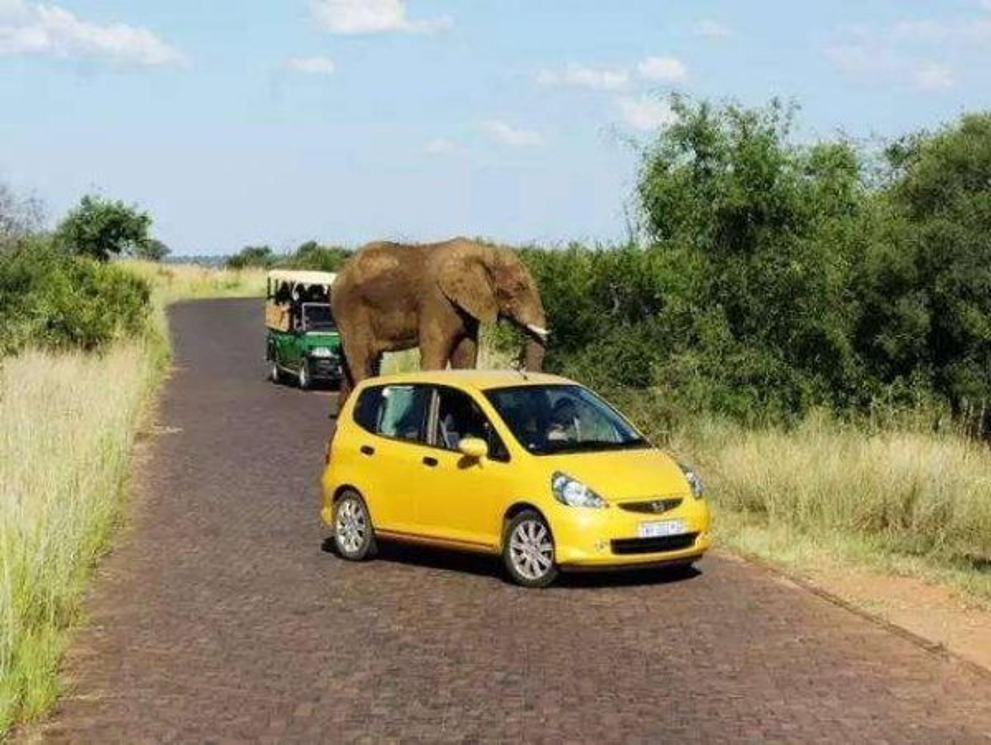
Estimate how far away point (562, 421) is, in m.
13.539
